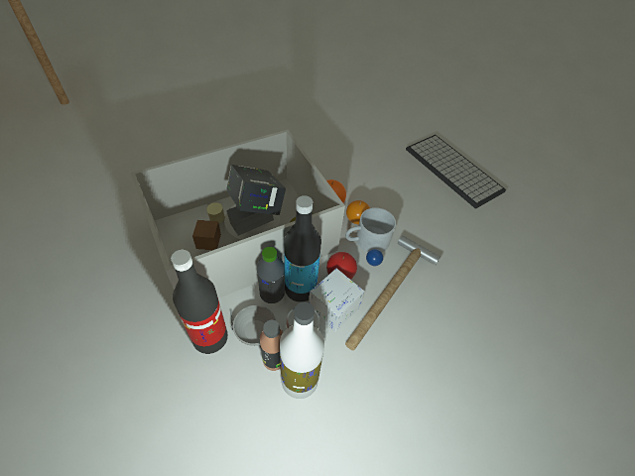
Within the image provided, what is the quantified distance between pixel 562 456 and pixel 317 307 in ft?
1.794

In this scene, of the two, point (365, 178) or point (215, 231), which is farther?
point (365, 178)

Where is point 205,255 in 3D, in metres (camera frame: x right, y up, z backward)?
(-0.222, -0.034, -0.796)

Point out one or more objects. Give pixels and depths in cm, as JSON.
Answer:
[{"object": "bottle", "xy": [301, 353], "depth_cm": 64.3}, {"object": "keyboard", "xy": [455, 171], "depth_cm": 122.2}, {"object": "mug", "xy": [376, 225], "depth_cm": 107.8}]

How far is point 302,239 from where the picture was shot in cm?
77.1

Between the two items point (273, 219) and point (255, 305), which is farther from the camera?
point (273, 219)

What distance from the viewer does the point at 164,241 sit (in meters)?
1.016

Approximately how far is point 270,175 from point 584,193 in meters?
0.955

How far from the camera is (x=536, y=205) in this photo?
1.174 m

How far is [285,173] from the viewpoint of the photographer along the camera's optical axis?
1.161m

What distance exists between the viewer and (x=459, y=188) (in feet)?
3.868

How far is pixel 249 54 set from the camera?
1.610 m

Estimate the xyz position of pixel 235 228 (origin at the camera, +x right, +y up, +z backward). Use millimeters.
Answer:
(-205, 24, -1003)

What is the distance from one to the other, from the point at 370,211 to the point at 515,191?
0.494 m

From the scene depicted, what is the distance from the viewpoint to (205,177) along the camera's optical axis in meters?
1.031

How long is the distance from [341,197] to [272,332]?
472mm

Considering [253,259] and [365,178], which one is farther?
[365,178]

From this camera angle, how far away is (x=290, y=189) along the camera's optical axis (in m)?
1.153
